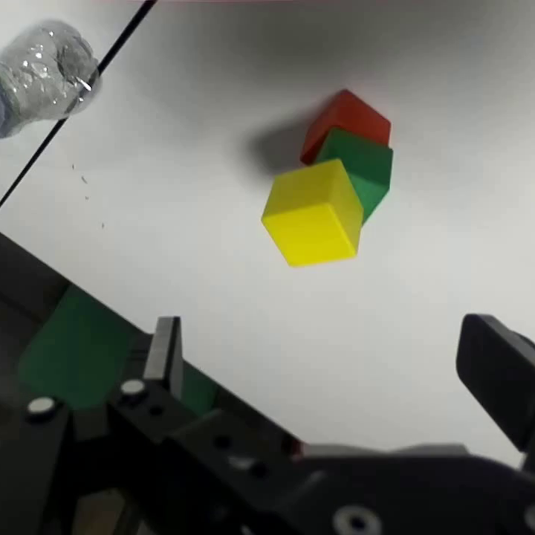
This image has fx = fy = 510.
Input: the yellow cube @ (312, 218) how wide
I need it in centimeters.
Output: 6.8 cm.
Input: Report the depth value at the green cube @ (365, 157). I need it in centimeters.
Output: 37.3 cm.
